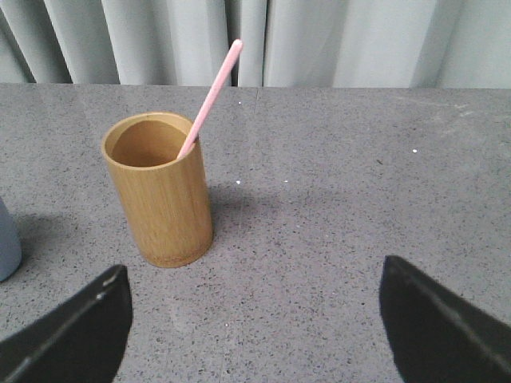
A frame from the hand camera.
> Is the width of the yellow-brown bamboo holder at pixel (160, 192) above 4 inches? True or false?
False.
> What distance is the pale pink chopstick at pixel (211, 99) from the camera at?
11.5 inches.
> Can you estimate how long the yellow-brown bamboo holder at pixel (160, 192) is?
5.8 inches.
